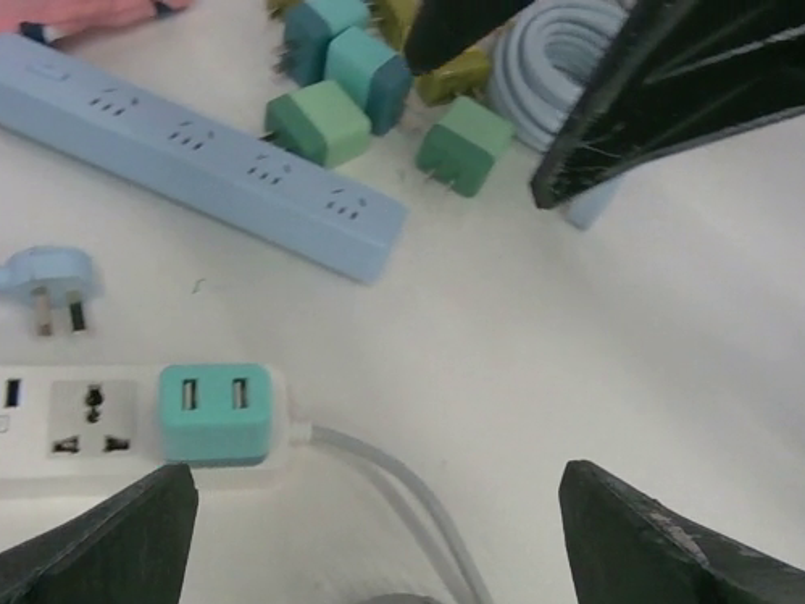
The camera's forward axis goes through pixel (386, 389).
### Assuming the axes x right, y down, z forward, what is the location of the plug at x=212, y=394 in centimeters relative to the camera?
(-6.3, 0.2, 25.2)

